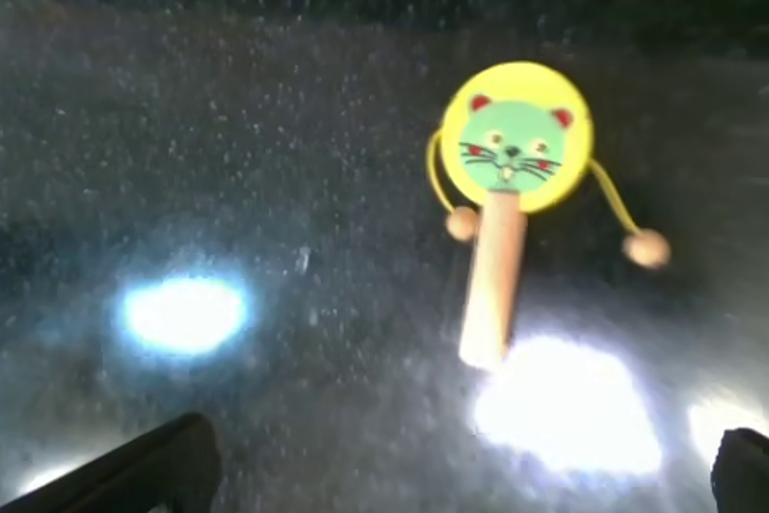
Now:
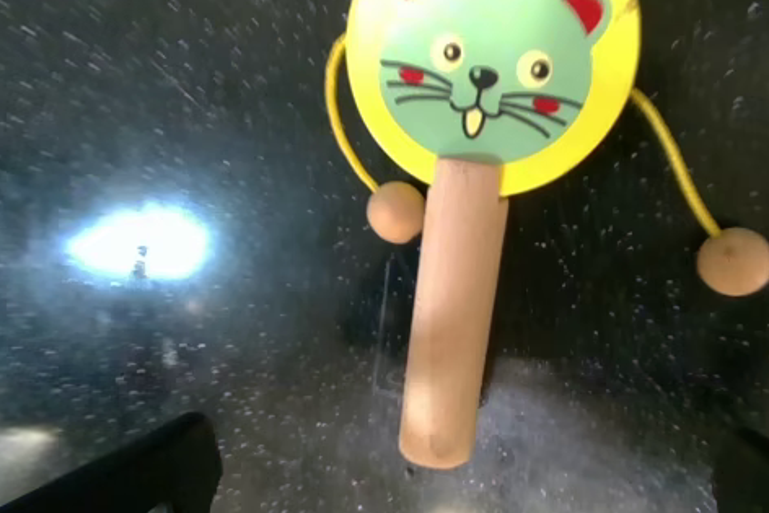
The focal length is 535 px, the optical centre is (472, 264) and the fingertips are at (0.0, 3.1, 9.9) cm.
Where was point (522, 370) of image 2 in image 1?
[532, 317]
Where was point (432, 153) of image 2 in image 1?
[484, 189]
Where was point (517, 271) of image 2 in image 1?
[529, 258]
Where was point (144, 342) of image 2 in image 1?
[297, 309]
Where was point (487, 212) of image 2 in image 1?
[513, 219]
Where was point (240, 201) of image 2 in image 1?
[369, 219]
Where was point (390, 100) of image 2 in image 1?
[463, 162]
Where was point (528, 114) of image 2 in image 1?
[535, 169]
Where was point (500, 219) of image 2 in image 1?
[521, 223]
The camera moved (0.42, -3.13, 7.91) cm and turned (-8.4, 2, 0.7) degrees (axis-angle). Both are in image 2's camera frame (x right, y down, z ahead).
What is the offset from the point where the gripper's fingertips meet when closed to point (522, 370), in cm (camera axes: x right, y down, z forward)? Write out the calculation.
Match in image 1: (532, 317)
Lens distortion: small
Without the rotation = (532, 317) rotated by (8.4, -2, -0.7) degrees = (513, 238)
Shift in y = 238 - 370 = -132 px
Pixels from centre = 238 - 264 = -26 px
Depth = (focal length · move down - pixels from centre · move ahead) / shift = (535 · (-3.13) - (-26) · 7.91) / (-132) = (-1674.55 - (-205.66)) / (-132) = -1468.89 / (-132) = 11.1 cm
Right of the camera = (x - centre x) · depth / focal length = (522 - 472) · 11.1 / 535 = 1.0 cm
Down from the camera = (y - centre y) · depth / focal length = (370 - 264) · 11.1 / 535 = 2.2 cm
From the fingertips = (right, down, depth) - fingertips = (1.0, 2.2, 11.1) - (0.0, 3.1, 9.9) = (1.0, -0.9, 1.2) cm
If I closed now, would that point be between the fingertips? maybe
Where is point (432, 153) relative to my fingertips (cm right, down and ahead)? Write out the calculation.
Match in image 1: (484, 189)
Lens distortion: small
Without the rotation = (484, 189) rotated by (8.4, -2, -0.7) degrees = (464, 107)
Shift in y = 107 - 153 = -46 px
Pixels from centre = 107 - 264 = -157 px
Depth = (focal length · move down - pixels from centre · move ahead) / shift = (535 · (-3.13) - (-157) · 7.91) / (-46) = (-1674.55 - (-1241.87)) / (-46) = -432.68 / (-46) = 9.4 cm
Right of the camera = (x - centre x) · depth / focal length = (432 - 472) · 9.4 / 535 = -0.7 cm
Down from the camera = (y - centre y) · depth / focal length = (153 - 264) · 9.4 / 535 = -2.0 cm
From the fingertips = (right, down, depth) - fingertips = (-0.7, -2.0, 9.4) - (0.0, 3.1, 9.9) = (-0.7, -5.1, -0.5) cm
If I closed now, would that point be between the fingertips? no
